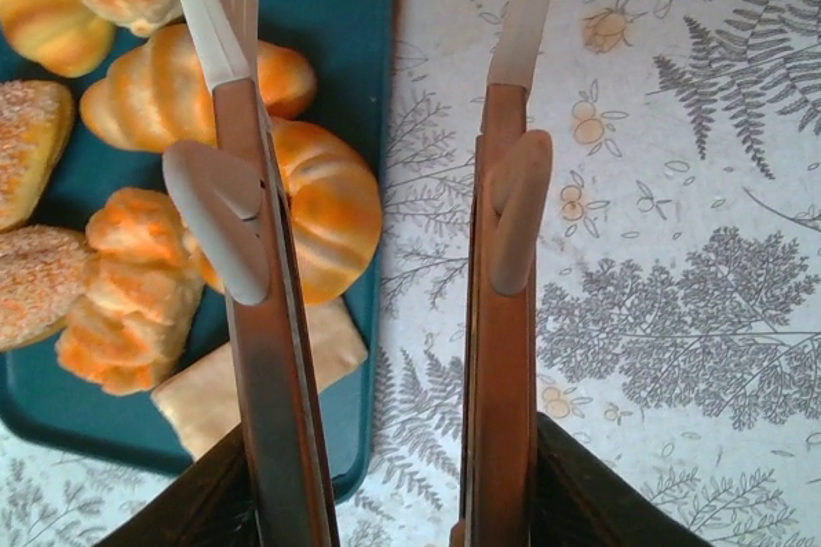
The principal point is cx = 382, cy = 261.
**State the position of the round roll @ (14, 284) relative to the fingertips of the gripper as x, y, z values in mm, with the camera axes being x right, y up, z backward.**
(-199, 20, -189)

